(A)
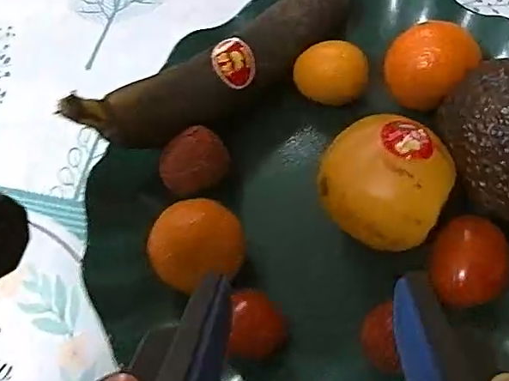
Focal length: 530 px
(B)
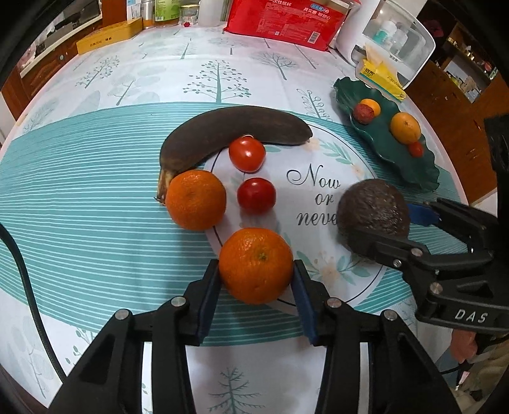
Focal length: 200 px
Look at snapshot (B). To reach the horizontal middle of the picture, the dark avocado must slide left.
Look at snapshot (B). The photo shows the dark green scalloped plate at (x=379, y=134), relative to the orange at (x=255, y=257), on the right.
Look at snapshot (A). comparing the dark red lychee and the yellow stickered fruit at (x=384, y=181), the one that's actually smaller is the dark red lychee.
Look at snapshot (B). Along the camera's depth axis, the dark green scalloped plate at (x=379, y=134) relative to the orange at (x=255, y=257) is farther.
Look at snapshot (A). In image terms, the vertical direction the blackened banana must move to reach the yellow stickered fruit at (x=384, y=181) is down.
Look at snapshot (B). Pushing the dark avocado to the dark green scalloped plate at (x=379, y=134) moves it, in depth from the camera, farther
